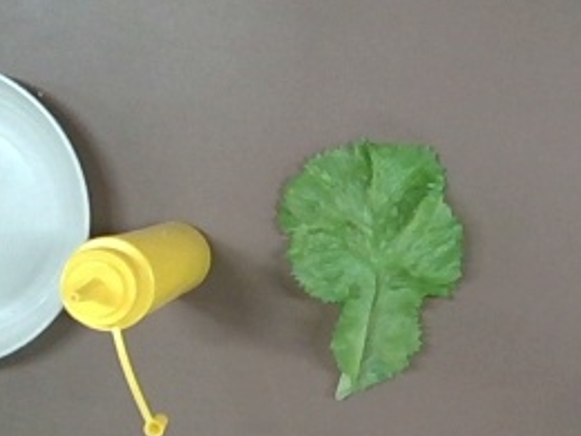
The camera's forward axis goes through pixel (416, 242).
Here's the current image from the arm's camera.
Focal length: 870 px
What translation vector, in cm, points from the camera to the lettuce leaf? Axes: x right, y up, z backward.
(-2.7, 0.6, -55.9)
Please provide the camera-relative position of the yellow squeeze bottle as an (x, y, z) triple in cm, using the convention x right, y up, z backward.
(-14.5, -1.7, -42.6)
